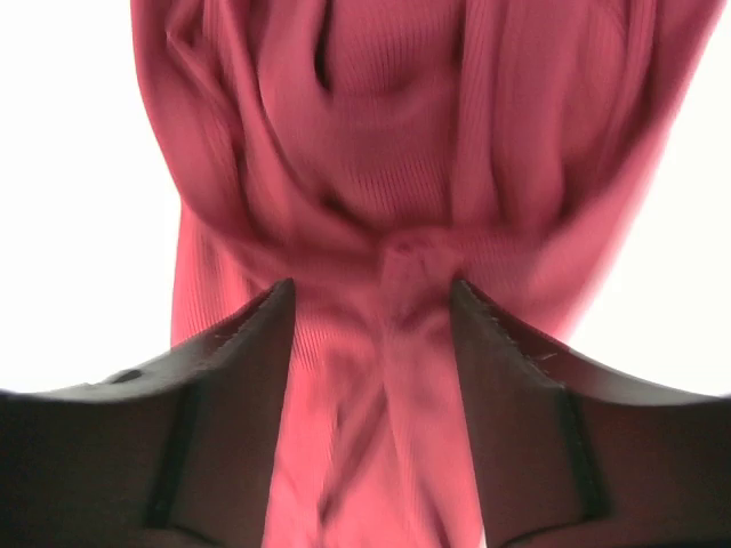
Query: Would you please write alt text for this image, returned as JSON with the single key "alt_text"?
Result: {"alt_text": "Close-up of folded red fabric on a white background, with two dark gripper fingers at the bottom of the frame"}
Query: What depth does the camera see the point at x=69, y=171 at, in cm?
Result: 19.9 centimetres
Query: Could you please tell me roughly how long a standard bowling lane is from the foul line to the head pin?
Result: It is 60 feet, or about 18.3 metres, from the foul line to the head pin.
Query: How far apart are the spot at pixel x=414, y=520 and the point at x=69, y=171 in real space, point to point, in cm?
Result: 22.0 centimetres
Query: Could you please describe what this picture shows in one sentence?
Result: A dark two-fingered gripper is reaching toward a rumpled red piece of fabric against a plain white background.
